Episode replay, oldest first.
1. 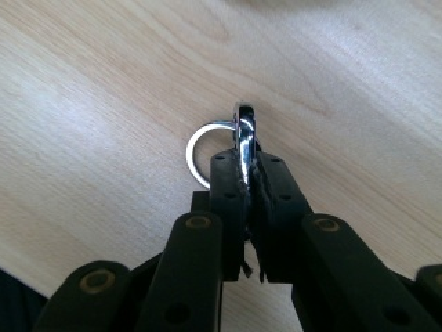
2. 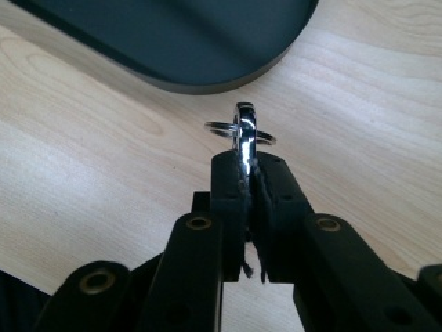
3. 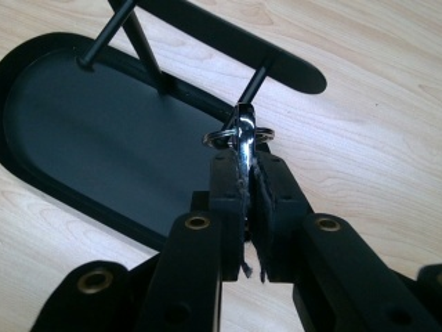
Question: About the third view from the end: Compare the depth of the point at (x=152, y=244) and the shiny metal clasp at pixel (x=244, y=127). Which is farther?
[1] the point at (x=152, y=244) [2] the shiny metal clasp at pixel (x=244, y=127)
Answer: [1] the point at (x=152, y=244)

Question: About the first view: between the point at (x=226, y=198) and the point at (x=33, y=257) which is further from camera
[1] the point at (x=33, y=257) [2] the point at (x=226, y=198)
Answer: [1] the point at (x=33, y=257)

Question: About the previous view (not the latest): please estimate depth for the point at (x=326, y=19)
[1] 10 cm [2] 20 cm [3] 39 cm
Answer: [2] 20 cm

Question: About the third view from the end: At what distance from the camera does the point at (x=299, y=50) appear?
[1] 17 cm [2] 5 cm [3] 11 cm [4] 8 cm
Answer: [3] 11 cm

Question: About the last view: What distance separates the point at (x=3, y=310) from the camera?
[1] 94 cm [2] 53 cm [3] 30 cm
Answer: [3] 30 cm

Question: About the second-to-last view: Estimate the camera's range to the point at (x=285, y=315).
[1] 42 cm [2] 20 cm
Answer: [2] 20 cm

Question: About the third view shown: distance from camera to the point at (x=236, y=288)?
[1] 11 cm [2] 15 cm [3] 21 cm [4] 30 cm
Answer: [4] 30 cm

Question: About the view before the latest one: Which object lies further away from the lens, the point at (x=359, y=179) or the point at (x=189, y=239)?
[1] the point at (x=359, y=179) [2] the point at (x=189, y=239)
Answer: [1] the point at (x=359, y=179)

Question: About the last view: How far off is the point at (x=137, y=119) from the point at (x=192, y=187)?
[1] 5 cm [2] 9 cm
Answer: [2] 9 cm

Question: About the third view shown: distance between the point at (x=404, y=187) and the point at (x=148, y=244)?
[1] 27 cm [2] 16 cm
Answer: [1] 27 cm

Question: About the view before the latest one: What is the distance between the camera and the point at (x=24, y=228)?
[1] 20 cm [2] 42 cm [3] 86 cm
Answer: [1] 20 cm

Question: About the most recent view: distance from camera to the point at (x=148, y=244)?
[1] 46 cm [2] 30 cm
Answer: [2] 30 cm

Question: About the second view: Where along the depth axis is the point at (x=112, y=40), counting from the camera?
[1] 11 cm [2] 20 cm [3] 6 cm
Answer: [2] 20 cm

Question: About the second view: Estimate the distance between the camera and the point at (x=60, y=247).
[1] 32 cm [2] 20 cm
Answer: [2] 20 cm

